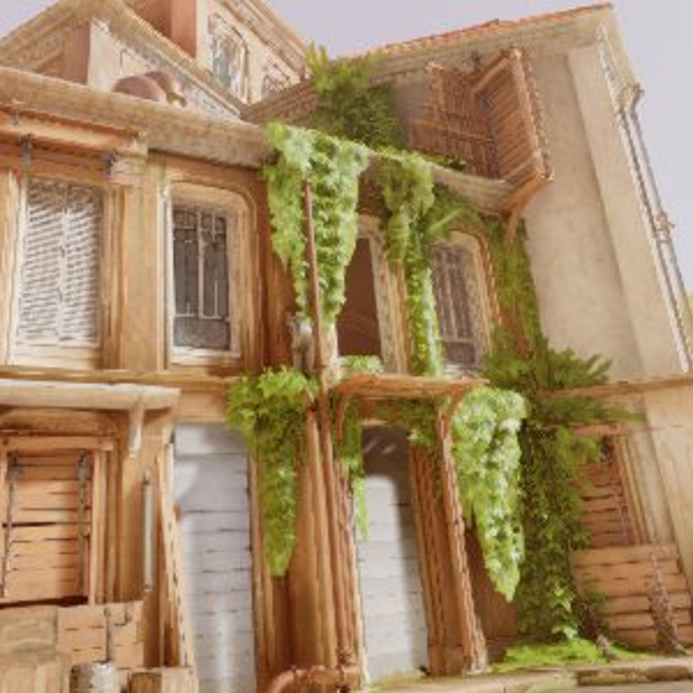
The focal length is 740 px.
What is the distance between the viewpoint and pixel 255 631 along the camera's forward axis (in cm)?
1083

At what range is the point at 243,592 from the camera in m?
10.9

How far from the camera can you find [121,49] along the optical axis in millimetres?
15177

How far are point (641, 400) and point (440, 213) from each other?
5.23 meters

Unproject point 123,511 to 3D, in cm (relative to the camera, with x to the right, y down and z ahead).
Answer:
(-304, 220, 1018)

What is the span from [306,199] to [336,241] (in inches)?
36.1

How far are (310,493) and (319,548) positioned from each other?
0.96m

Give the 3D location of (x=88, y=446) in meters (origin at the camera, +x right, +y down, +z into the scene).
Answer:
(-3.51, 1.33, 10.11)

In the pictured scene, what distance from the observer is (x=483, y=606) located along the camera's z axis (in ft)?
42.8

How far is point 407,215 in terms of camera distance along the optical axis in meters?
14.2

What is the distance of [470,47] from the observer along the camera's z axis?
16677mm

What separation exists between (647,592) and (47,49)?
15.7 meters

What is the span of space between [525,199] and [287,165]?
527 centimetres

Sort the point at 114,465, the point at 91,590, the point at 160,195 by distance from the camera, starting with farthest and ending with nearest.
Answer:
1. the point at 160,195
2. the point at 114,465
3. the point at 91,590

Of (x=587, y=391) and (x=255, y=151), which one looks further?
(x=587, y=391)

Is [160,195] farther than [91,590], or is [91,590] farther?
[160,195]

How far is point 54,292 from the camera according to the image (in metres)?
10.9

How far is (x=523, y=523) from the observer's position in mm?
13511

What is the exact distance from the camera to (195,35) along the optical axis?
17.4 m

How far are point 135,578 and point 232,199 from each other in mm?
6341

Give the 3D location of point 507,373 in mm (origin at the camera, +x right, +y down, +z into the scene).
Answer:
(3083, 454, 14400)

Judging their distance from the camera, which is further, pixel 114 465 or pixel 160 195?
pixel 160 195

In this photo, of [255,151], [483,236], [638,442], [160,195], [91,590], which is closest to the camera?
[91,590]
